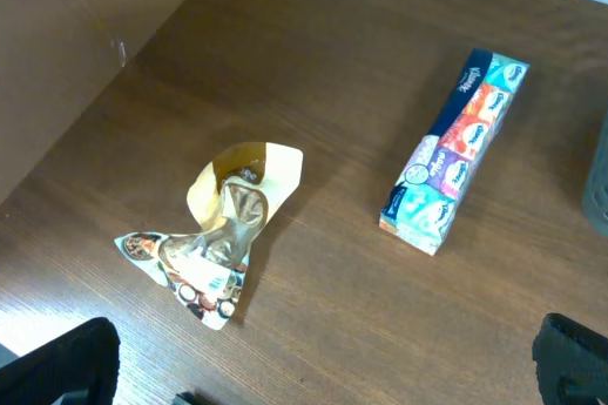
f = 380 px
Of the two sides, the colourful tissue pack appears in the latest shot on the right.
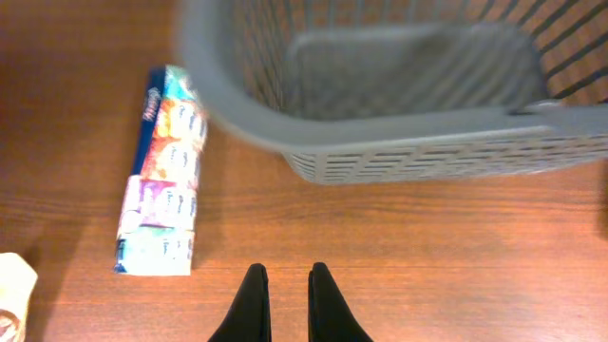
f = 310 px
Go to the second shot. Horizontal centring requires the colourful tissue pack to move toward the right.
